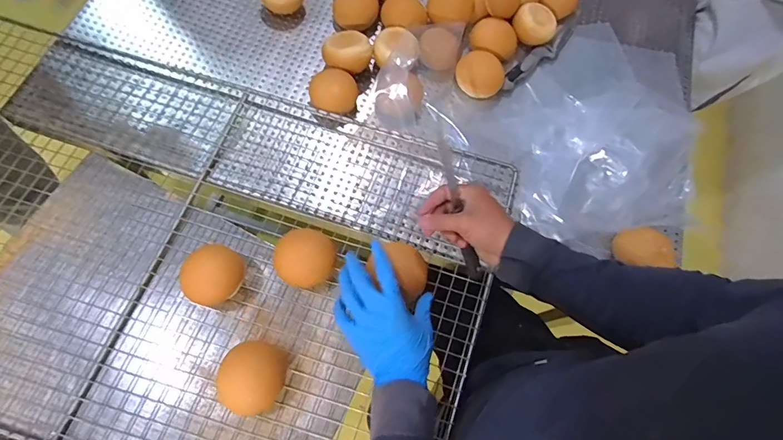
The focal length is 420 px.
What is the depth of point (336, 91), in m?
0.648
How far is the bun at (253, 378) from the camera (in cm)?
51.1
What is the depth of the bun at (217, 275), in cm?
55.1
